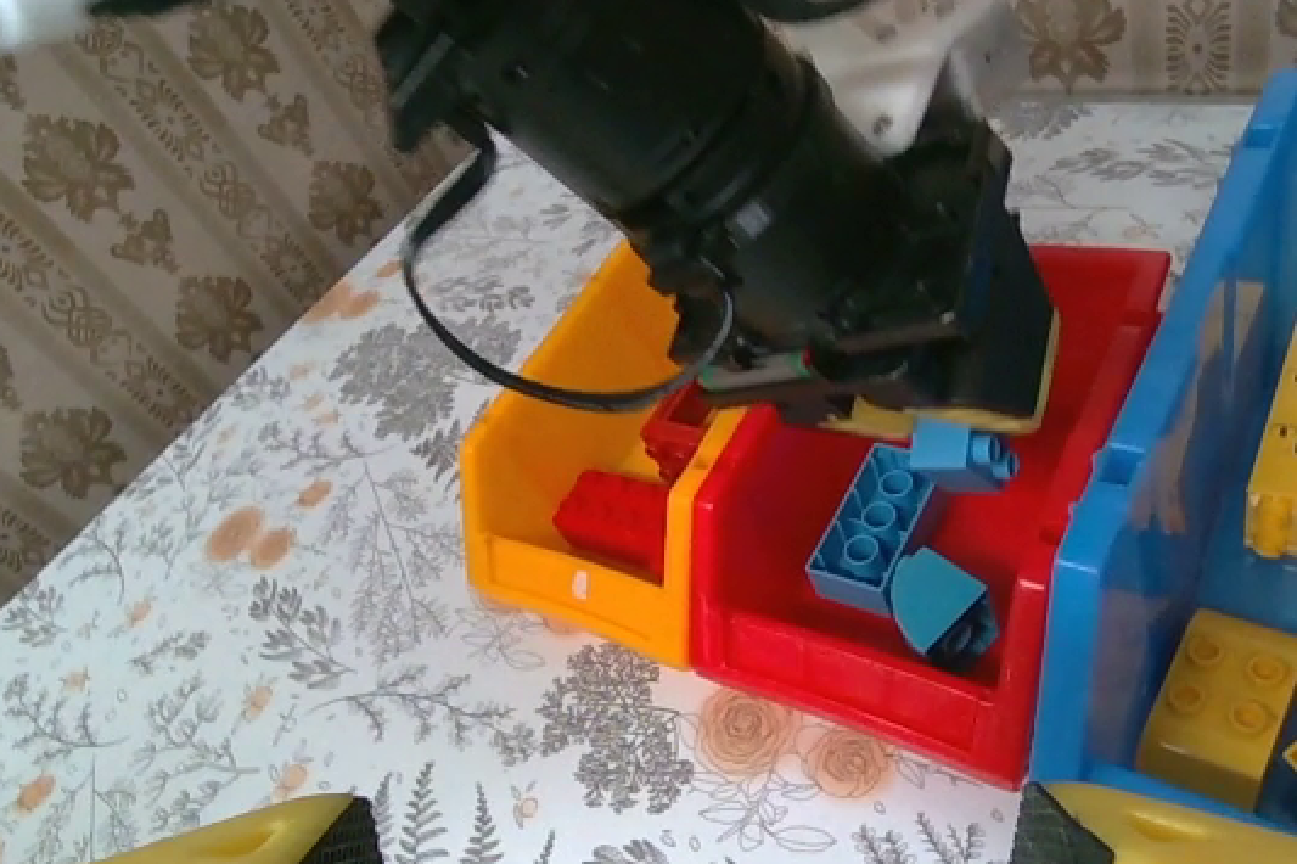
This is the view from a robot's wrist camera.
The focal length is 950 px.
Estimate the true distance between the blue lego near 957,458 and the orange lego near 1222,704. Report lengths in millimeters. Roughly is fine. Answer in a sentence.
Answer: I get 104 millimetres.
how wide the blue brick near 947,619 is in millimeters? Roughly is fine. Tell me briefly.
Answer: Somewhere near 40 millimetres.
